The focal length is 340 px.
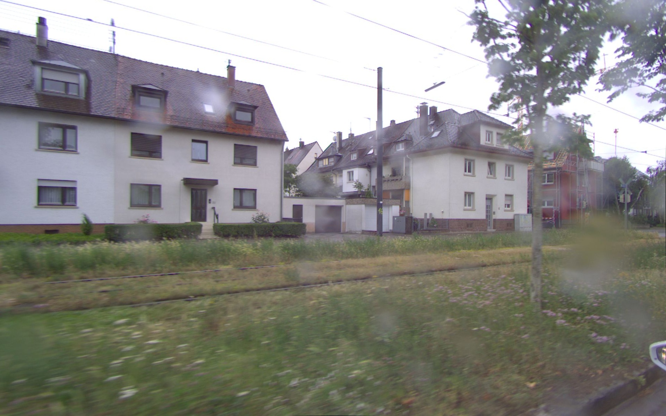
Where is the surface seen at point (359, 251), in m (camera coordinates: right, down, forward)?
(0.90, 1.44, 12.62)

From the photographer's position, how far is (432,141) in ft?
95.2

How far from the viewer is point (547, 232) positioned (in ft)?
65.3

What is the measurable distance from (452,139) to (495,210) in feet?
26.6

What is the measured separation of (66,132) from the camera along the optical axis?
18063 mm

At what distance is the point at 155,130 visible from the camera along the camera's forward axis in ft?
65.0

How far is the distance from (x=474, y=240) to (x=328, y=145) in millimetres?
36992

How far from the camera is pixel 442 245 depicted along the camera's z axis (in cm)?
1463

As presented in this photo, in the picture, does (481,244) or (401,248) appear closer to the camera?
(401,248)

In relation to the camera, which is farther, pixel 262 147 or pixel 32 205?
pixel 262 147

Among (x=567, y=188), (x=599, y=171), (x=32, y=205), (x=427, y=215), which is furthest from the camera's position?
(x=599, y=171)

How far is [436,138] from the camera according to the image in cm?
2899

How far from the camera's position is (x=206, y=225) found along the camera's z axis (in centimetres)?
2050

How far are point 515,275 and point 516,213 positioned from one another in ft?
97.3

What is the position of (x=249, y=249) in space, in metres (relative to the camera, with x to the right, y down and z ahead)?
(-2.65, 1.16, 10.49)

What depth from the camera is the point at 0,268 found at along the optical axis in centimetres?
781

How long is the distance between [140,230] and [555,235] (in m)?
22.5

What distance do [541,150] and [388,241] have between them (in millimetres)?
10153

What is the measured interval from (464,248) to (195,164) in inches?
635

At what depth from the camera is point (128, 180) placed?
1915 cm

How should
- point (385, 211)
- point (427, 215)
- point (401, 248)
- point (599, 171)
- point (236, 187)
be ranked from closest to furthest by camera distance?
point (401, 248)
point (236, 187)
point (385, 211)
point (427, 215)
point (599, 171)

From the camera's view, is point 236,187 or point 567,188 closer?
point 236,187

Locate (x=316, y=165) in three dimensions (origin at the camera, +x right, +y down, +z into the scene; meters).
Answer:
(-2.57, -5.92, 46.82)
